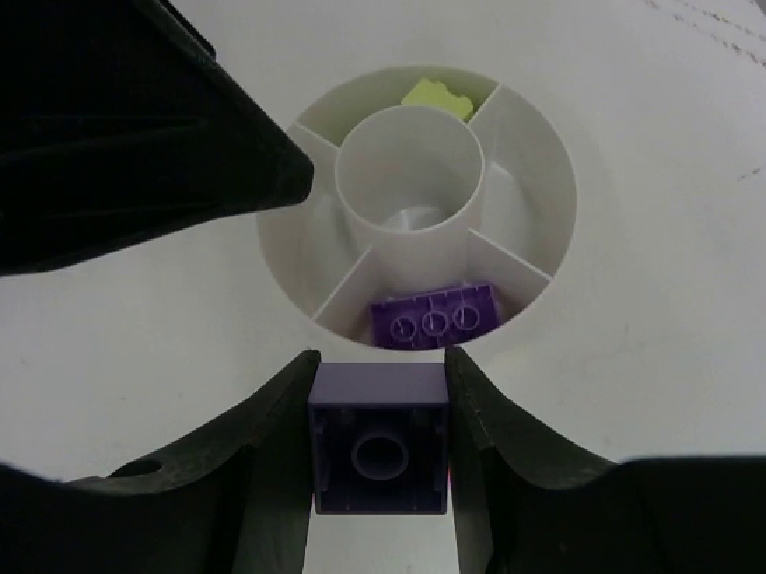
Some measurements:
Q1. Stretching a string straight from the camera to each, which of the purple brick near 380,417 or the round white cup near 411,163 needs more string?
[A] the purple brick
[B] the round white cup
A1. B

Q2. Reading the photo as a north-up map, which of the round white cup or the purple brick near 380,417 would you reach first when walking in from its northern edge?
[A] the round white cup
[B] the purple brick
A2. A

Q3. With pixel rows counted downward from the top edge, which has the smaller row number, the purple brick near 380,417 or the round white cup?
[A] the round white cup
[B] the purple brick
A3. A

